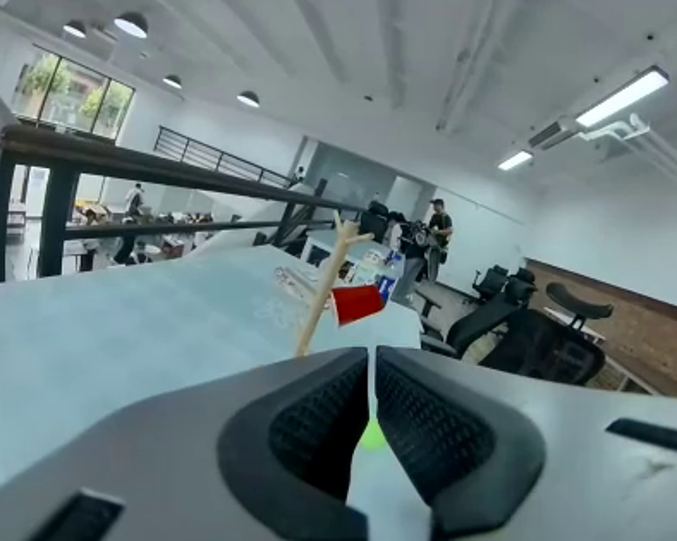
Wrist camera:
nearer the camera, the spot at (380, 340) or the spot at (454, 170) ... spot at (380, 340)
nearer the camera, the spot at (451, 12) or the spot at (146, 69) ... spot at (451, 12)
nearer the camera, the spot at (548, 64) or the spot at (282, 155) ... spot at (548, 64)
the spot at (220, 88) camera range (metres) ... 5.53
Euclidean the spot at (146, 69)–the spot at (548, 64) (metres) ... 8.76
